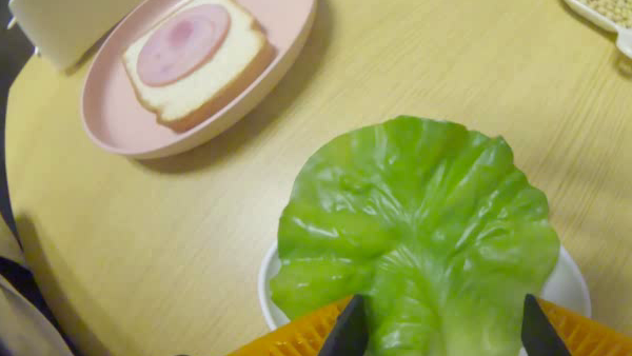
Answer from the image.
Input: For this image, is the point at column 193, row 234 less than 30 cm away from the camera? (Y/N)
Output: Y
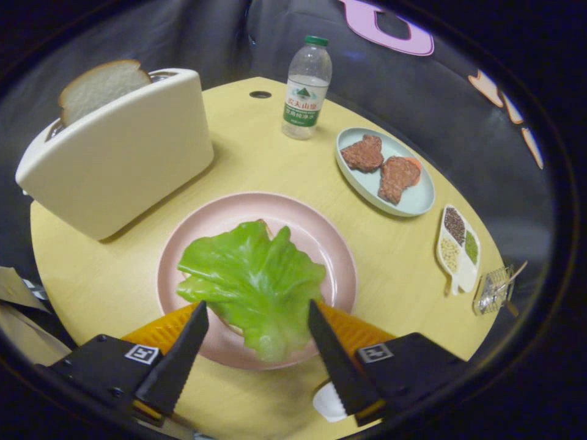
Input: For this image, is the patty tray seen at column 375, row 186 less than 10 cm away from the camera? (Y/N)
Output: N
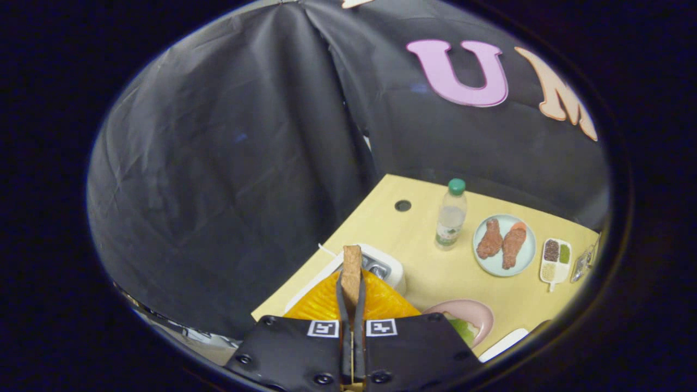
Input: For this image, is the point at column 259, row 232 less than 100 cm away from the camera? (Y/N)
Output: Y
